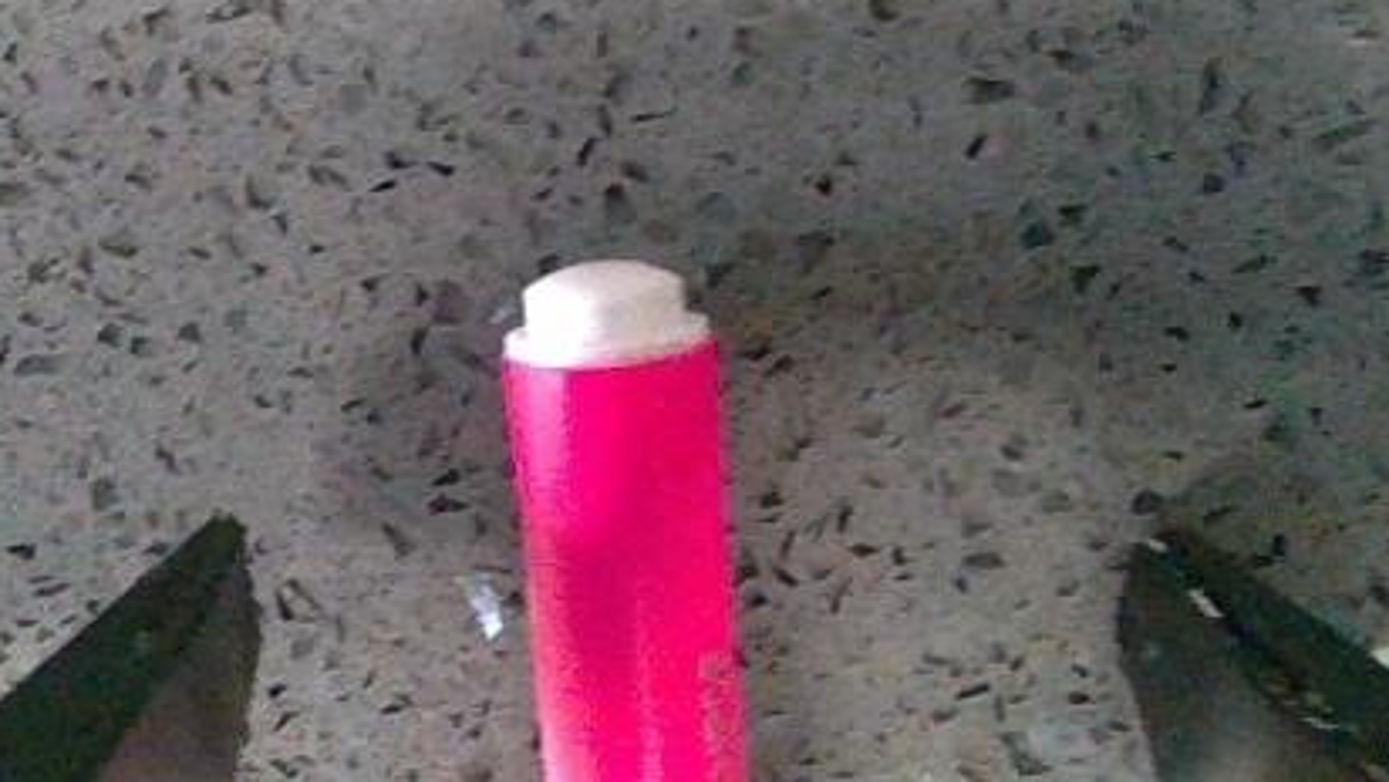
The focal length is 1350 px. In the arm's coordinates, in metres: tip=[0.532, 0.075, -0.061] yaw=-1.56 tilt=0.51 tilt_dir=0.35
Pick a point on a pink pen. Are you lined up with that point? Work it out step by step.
Pink pen: at (611, 396)
Going straight down, the gripper lands at: (663, 563)
Offset right in the picture ≈ -0.003 m
Offset up in the picture ≈ 0.013 m
Picture right, in the arm's axes = (cos(yaw), sin(yaw)) = (cos(-1.56), sin(-1.56)) = (0.011, -1.000)
Picture up, in the arm's axes = (-sin(yaw), cos(yaw)) = (1.000, 0.011)
Move = offset right × picture right + offset up × picture up = -0.003 × (0.011, -1.000) + 0.013 × (1.000, 0.011) = (0.013, 0.003) m
Goal = tip + move = (0.532, 0.075) + (0.013, 0.003) = (0.545, 0.078) m
Length of the move = √(0.013² + 0.003²) = 0.013 m
Lined up (within 0.02 m)? 0.013 < 0.02, so yes
